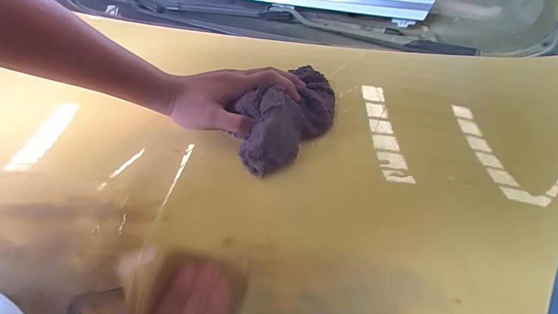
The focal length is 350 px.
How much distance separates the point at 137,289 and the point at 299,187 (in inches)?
7.60

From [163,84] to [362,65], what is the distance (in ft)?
1.113

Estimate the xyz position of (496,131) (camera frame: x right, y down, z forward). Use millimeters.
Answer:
(355, -42, 567)

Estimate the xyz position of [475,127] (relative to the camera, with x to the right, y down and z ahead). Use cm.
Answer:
(32.2, -4.8, 57.1)

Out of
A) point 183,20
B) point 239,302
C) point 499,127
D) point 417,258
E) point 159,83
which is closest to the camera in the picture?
point 239,302

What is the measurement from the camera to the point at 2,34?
303mm

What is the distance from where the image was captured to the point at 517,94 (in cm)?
58.5

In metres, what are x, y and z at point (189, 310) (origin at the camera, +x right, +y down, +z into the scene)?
(-0.076, 0.130, 0.295)

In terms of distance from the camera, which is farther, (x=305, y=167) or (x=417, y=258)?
(x=305, y=167)

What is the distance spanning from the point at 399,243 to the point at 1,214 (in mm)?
427

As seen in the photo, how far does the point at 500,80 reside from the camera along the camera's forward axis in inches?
23.64

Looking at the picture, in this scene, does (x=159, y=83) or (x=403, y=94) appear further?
(x=403, y=94)

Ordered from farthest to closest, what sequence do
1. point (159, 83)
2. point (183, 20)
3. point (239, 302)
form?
point (183, 20) > point (159, 83) > point (239, 302)

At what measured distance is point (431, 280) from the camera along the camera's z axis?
1.105 ft

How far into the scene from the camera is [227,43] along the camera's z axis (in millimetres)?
621

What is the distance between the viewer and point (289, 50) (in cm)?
60.1

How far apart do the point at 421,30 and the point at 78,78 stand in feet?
2.086

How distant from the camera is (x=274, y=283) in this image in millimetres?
326

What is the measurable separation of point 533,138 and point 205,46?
22.48 inches

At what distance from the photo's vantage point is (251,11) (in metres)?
0.739

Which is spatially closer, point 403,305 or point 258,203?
point 403,305

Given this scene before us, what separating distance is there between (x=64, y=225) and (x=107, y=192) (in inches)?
2.02

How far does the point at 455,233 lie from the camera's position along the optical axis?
0.395 metres
